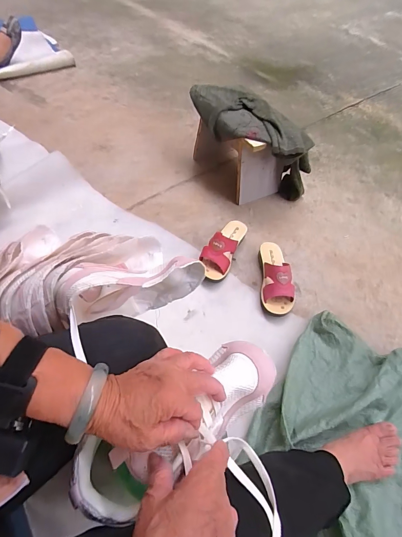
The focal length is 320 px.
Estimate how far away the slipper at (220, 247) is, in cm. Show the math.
Edge pixels: (234, 220), (207, 279)
Physical span across the view ≈ 18.2 cm
Apparent span = √((234 − 207)² + (279 − 220)²) = 65 px
Distance from the camera = focal length × physical span ÷ apparent span = 320 × 18.2 ÷ 65 = 89.6 cm
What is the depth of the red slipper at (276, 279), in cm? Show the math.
Edge pixels: (276, 244), (278, 316)
Physical span across the view ≈ 19.3 cm
Apparent span = √((278 − 276)² + (316 − 244)²) = 72 px
Distance from the camera = focal length × physical span ÷ apparent span = 320 × 19.3 ÷ 72 = 85.8 cm
